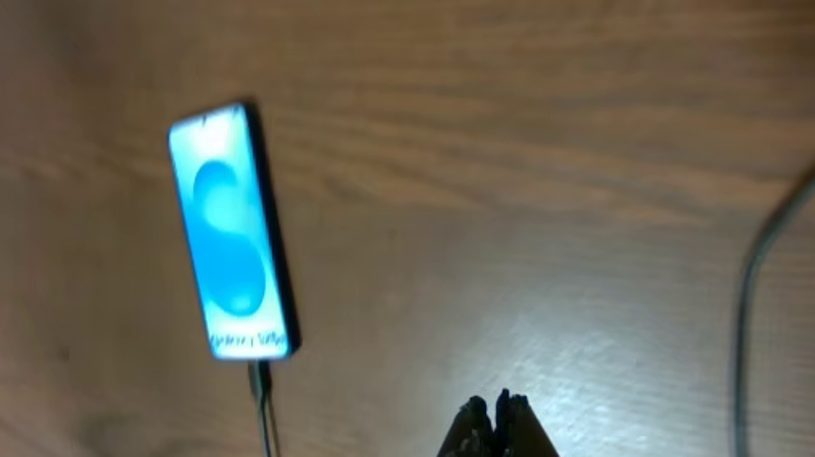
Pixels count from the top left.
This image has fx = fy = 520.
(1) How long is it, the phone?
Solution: 16 centimetres
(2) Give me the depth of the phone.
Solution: 32 centimetres
